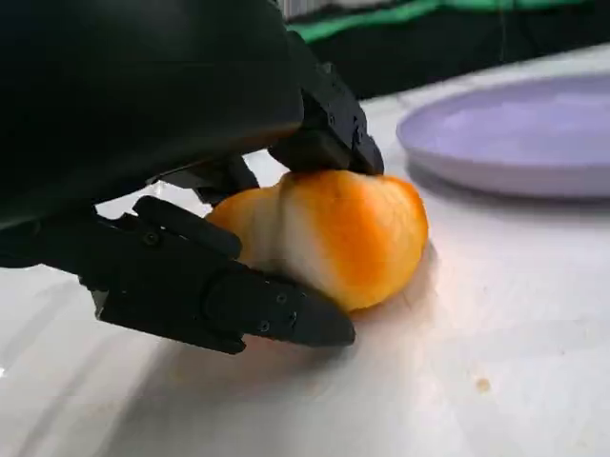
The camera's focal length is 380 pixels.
1. depth from camera for point (235, 406)
Use m. Leave out the unit.
0.130
2. depth from camera for the bread at pixel (334, 233)
Use m. Leave out the unit.
0.123
3. depth from camera for point (297, 396)
Use m. Leave out the unit.
0.127
4. depth from camera for point (139, 422)
Use m. Leave out the unit.
0.133
5. depth from camera for point (135, 381)
Use m. Leave out the unit.
0.151
6. depth from camera for point (353, 228)
Use m. Leave out the unit.
0.123
